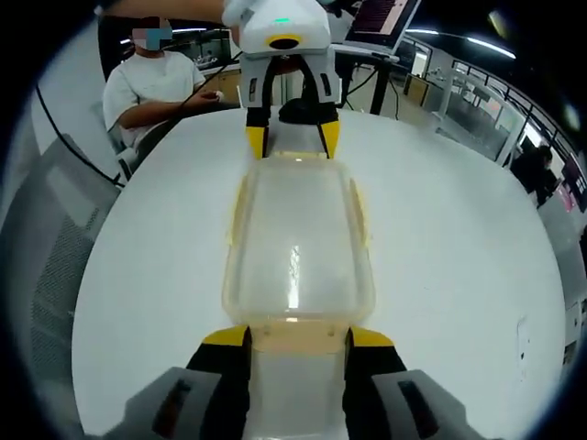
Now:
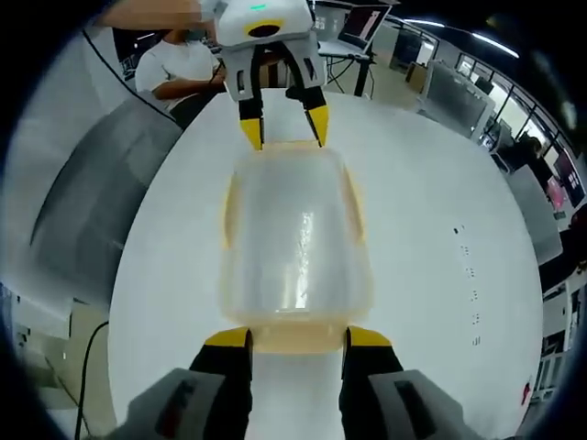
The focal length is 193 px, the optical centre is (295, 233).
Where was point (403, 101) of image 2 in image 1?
[404, 116]
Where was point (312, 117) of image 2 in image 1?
moved
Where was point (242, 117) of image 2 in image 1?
moved
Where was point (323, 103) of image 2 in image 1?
moved
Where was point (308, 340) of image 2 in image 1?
moved
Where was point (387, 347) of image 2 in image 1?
on the gripper
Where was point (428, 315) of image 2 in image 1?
out of view
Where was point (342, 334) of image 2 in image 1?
on the gripper
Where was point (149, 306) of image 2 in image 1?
out of view
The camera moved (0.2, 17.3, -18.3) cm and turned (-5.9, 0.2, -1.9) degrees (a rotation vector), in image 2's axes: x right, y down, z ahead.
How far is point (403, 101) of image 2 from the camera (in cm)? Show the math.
In image 1: (404, 116)
Lens distortion: too large to triangulate
Depth by eye ≈ 223.2 cm
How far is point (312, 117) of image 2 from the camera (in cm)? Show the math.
In image 1: it moved, so can't triangulate
Depth by eye ≈ 16.9 cm
